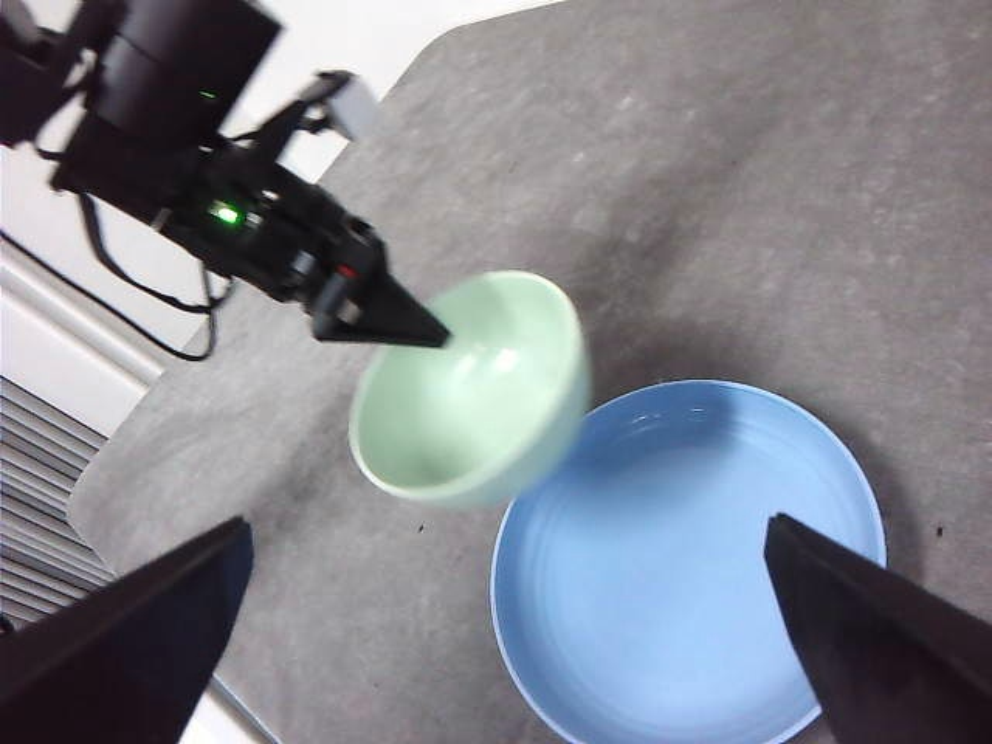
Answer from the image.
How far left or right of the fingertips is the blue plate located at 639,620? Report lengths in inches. Right by 2.6 inches
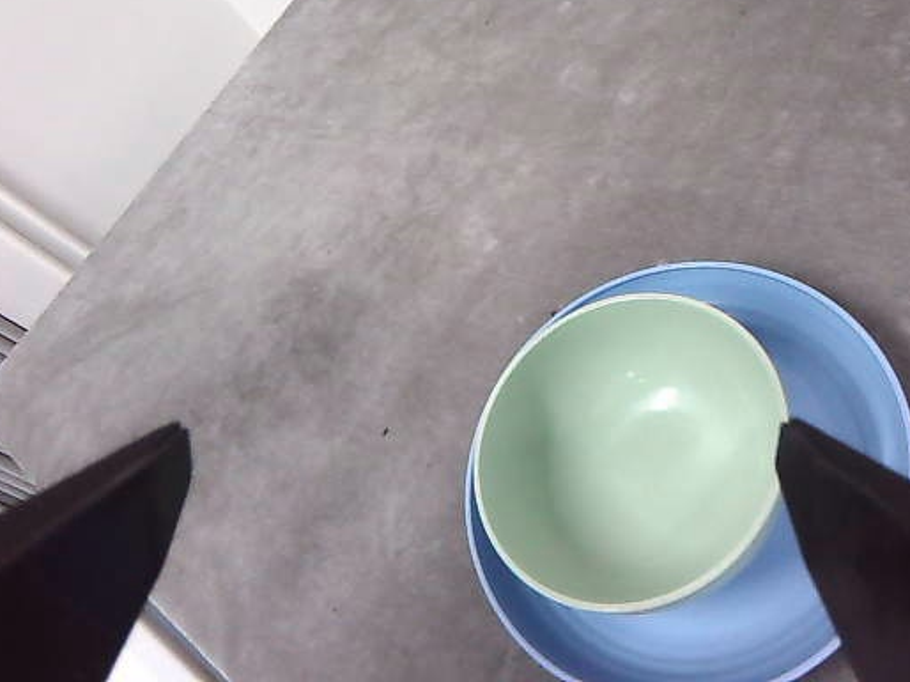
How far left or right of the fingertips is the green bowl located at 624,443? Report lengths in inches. Right by 2.6 inches
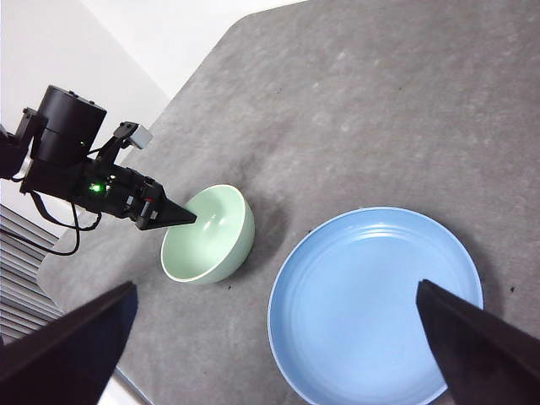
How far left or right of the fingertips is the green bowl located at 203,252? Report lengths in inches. Left by 3.9 inches
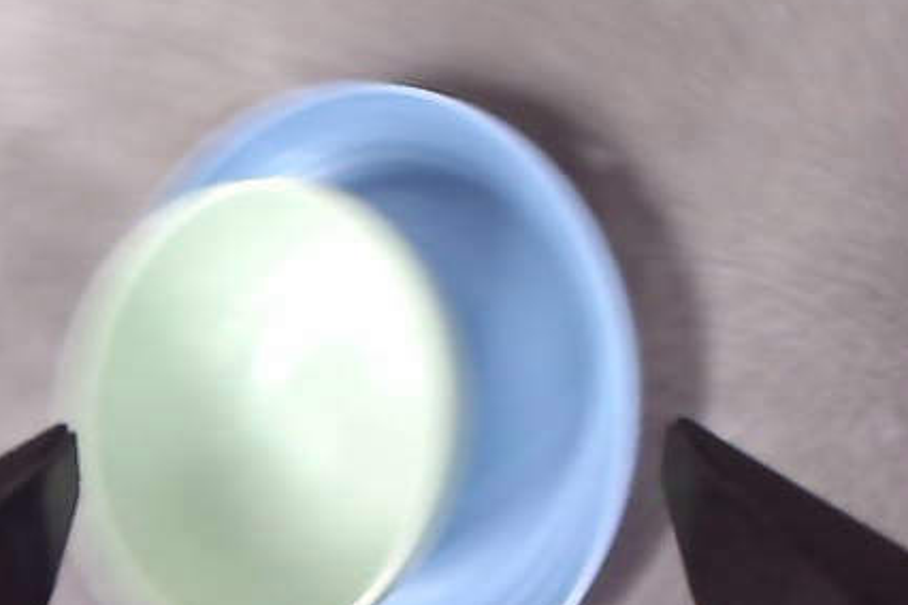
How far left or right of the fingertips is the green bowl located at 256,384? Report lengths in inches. Left by 1.6 inches
